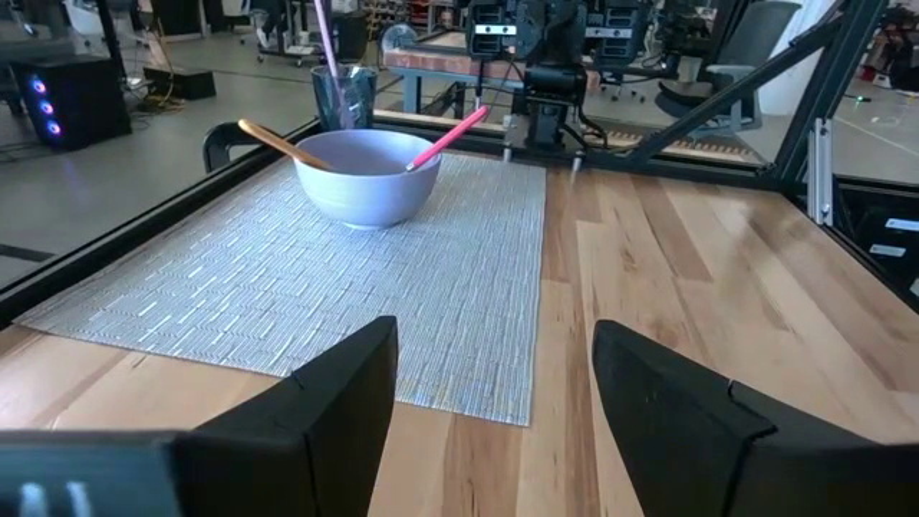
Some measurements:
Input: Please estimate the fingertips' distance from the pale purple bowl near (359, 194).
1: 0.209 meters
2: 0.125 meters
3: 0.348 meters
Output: 3
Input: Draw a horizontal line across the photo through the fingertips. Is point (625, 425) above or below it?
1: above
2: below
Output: 2
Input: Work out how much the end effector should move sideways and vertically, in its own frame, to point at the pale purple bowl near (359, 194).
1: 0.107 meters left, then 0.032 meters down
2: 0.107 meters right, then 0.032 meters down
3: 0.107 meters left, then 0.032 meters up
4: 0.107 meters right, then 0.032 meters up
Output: 1
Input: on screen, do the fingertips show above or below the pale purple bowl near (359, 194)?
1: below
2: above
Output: 1
